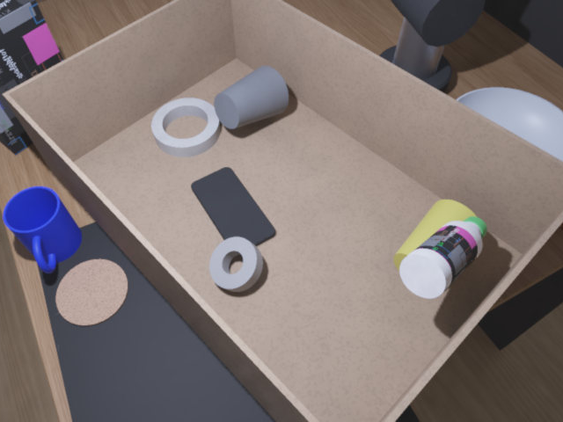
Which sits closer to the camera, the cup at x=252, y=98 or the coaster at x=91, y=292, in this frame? the coaster
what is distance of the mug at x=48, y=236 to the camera about 610 millimetres
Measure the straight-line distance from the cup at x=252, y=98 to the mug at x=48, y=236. about 353 millimetres
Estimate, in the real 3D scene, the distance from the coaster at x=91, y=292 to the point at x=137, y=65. about 356 millimetres
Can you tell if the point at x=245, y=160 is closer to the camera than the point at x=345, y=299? no
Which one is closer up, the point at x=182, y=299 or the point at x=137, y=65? the point at x=182, y=299
